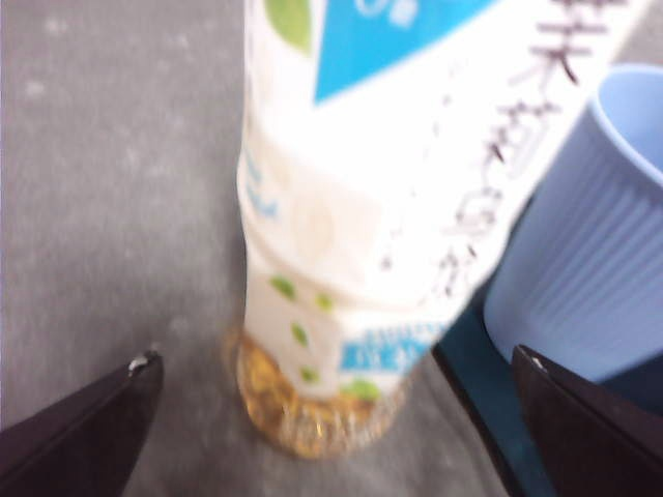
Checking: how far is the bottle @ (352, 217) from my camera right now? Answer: 7.8 cm
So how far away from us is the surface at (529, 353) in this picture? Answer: 11.3 cm
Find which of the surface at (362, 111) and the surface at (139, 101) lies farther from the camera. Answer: the surface at (139, 101)
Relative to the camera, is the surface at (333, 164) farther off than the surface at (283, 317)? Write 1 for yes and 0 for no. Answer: 0
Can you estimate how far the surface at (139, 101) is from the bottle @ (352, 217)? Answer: 24.7 cm
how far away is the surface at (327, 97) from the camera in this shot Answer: 6.6 cm
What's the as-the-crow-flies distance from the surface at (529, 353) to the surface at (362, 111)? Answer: 7.8 cm
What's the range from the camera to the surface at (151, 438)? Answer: 16.4 cm
